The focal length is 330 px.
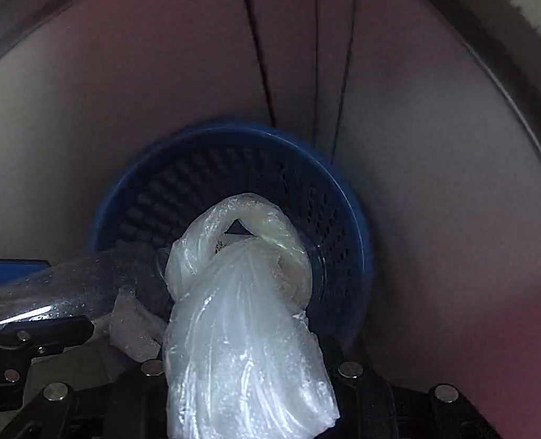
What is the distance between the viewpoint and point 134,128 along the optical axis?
0.25m

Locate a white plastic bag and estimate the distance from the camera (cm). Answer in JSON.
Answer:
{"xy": [243, 357], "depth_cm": 7.5}

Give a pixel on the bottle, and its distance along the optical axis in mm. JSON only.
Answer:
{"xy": [48, 289], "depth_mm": 146}

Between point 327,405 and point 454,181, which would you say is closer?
point 327,405

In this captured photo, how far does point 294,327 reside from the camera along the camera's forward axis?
0.278 feet

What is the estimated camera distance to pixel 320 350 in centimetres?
8.4

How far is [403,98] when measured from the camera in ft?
0.54

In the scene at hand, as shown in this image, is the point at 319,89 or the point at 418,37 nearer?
the point at 418,37

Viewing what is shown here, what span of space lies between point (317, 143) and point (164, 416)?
363mm

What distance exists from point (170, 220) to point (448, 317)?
1.007ft

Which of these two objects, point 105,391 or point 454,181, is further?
point 454,181

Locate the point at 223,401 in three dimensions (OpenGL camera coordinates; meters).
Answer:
(-0.011, -0.043, -0.068)

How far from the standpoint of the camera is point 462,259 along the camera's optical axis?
0.543ft

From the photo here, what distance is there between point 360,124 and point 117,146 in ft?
0.68

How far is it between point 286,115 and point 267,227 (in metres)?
0.24

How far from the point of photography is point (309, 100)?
32.2cm

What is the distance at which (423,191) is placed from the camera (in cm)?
18.6

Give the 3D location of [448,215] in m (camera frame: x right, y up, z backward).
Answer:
(0.103, 0.003, -0.167)

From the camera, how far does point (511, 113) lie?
0.09 metres
